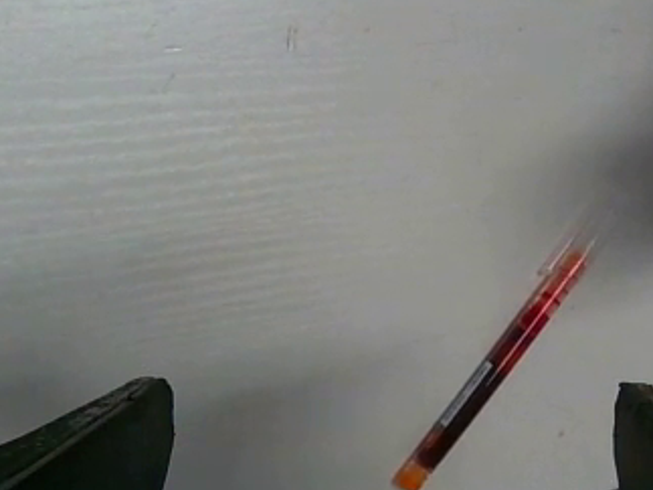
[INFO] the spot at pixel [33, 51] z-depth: 23cm
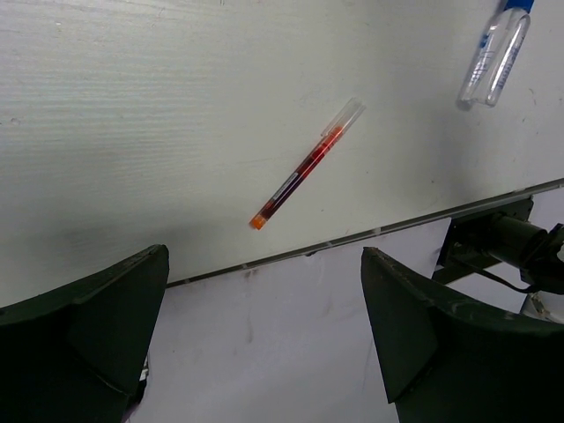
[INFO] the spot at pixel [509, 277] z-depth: 62cm
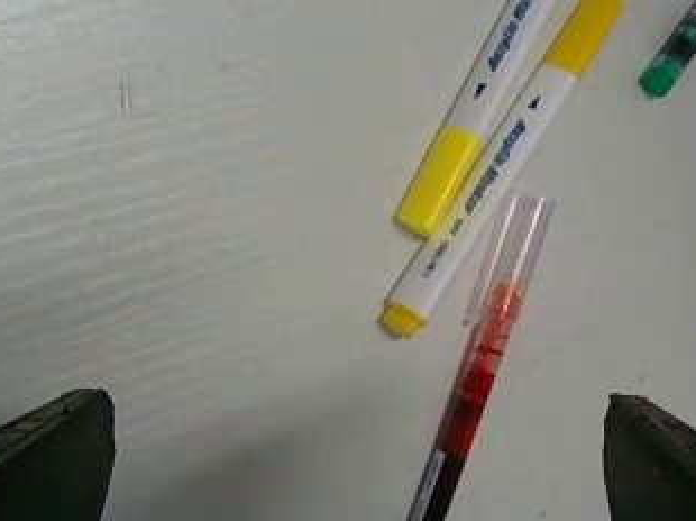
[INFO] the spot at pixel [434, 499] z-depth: 26cm
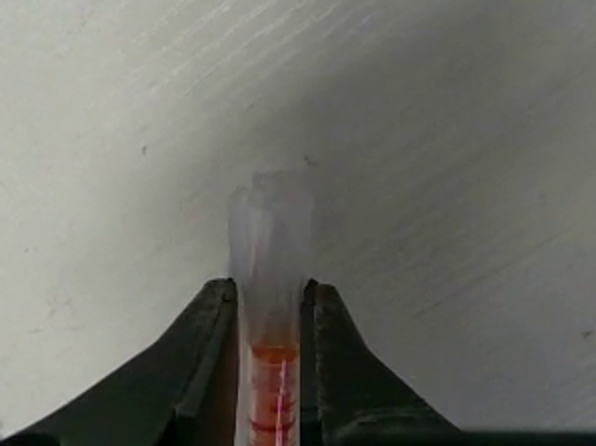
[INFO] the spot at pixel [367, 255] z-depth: 15cm
